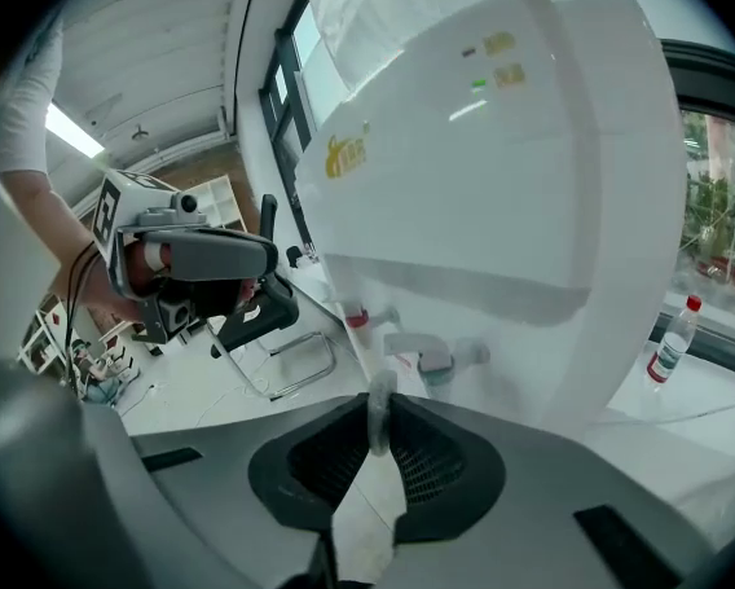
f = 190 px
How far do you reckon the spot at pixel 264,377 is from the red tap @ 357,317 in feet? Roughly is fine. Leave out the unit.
4
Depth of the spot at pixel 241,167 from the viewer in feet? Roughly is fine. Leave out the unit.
8
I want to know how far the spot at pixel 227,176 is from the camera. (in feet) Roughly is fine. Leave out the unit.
8
